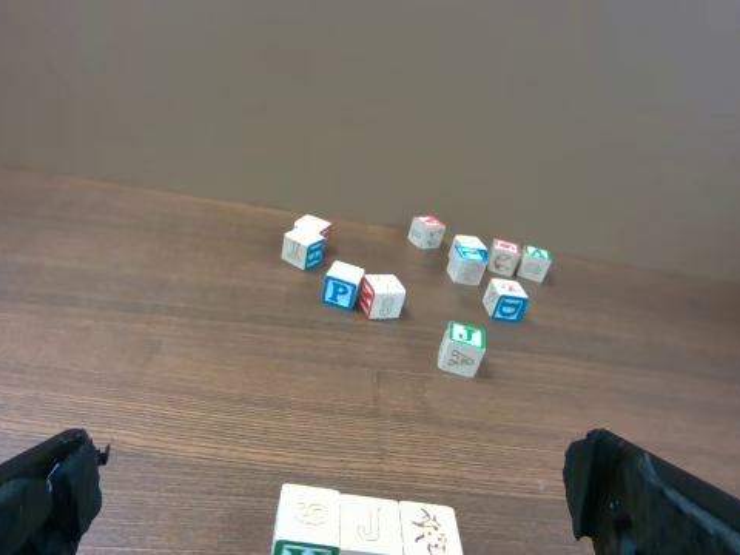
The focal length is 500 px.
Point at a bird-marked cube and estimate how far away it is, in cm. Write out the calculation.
Pixel: (307, 515)
Endpoints: (276, 519), (339, 522)
Size in the image = sqrt((339 - 276)**2 + (522 - 519)**2) = 63 px
Real size ~ 3.0 cm
Depth = focal length * real size / size in the image = 500 * 3.0 / 63 = 23.8 cm
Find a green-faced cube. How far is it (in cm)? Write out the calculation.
Pixel: (466, 338)
Endpoints: (455, 374), (468, 326)
Size in the image = sqrt((468 - 455)**2 + (374 - 326)**2) = 50 px
Real size ~ 4.0 cm
Depth = focal length * real size / size in the image = 500 * 4.0 / 50 = 40.0 cm
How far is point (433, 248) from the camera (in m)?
0.605
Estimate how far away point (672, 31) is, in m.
0.534
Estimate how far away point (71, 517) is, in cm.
8.7
